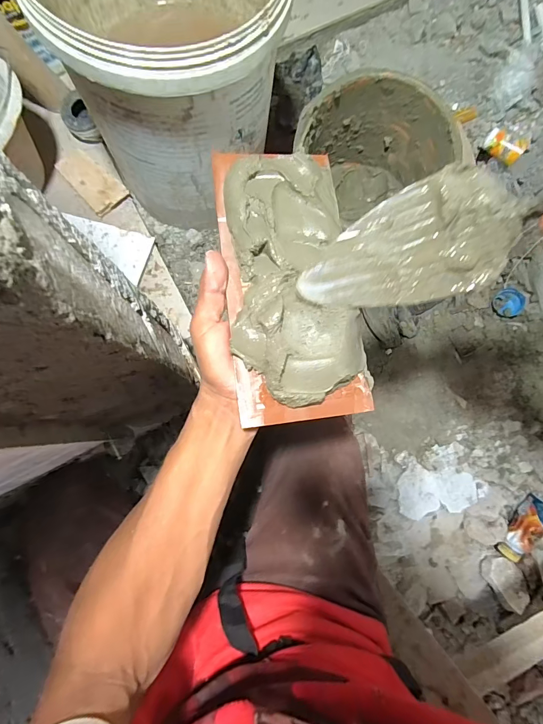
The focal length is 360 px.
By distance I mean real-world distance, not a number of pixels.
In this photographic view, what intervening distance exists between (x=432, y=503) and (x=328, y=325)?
57.7cm

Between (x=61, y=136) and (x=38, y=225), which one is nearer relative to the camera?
(x=38, y=225)

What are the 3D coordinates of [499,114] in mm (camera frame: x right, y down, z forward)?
(508, -552, 788)

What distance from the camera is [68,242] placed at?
0.252 m

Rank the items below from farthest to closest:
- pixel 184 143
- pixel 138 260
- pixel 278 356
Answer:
pixel 138 260
pixel 184 143
pixel 278 356

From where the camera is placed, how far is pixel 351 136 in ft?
2.298

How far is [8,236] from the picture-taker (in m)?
0.170

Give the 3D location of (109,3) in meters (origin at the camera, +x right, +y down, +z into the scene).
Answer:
(-0.243, -0.540, 0.537)

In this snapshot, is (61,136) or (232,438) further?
(61,136)

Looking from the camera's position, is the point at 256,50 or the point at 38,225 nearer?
the point at 38,225

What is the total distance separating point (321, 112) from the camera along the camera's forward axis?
1.954 feet

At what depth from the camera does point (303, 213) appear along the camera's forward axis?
1.062 feet

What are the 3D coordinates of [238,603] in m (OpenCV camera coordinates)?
(-0.037, 0.269, 0.402)

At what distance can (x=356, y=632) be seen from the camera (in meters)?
0.412

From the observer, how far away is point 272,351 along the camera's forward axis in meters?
0.278

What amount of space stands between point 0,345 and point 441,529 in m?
0.793

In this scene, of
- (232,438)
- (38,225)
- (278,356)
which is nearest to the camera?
(38,225)

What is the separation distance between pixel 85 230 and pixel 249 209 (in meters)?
0.508

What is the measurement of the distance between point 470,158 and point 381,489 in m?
0.741

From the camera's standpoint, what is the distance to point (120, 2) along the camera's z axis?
0.545 meters

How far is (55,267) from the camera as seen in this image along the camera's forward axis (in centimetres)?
20.3

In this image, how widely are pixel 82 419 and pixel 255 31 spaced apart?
18.00 inches

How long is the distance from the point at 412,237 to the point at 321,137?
49.4 cm
